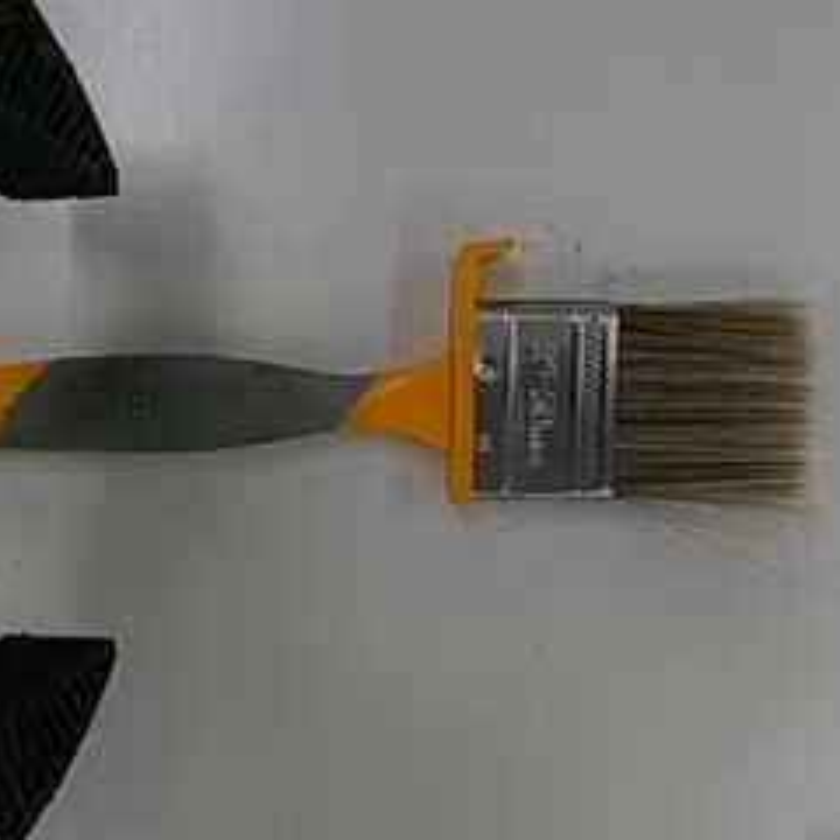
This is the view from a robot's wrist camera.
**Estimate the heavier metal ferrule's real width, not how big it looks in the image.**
3.3 cm

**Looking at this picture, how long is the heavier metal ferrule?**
4.7 cm

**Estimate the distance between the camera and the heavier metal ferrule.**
18.3 cm

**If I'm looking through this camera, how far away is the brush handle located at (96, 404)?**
18.0 cm

